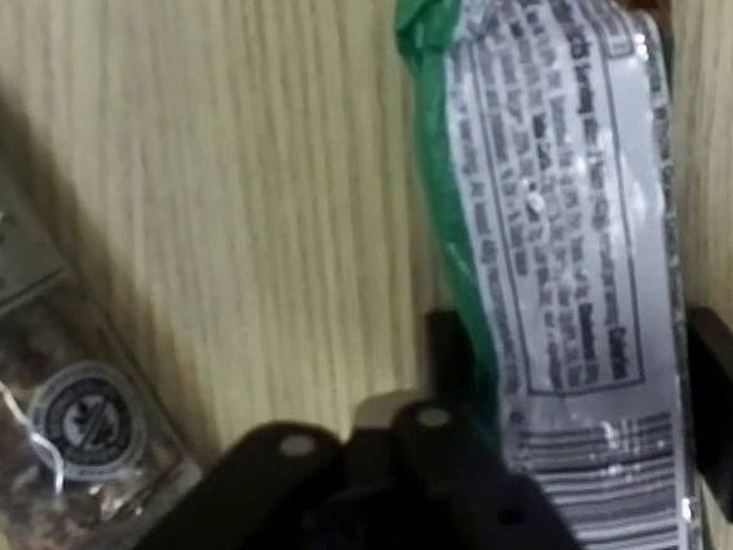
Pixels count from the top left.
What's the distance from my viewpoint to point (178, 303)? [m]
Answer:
It's about 0.169 m away.
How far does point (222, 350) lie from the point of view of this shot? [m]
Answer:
0.171 m from the camera.
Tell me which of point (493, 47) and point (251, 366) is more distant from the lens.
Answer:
Point (251, 366), it's more distant.
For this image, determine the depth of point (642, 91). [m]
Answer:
Looks like 0.129 m.
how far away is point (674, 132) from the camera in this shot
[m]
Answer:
Looks like 0.157 m.
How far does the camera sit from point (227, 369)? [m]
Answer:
I'd say 0.173 m.
